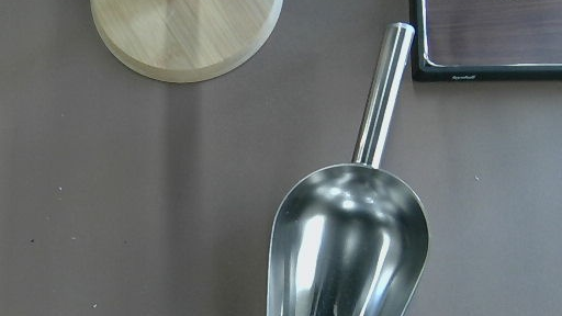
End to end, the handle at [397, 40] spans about 9.1 cm.
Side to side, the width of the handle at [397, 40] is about 1.6 cm.
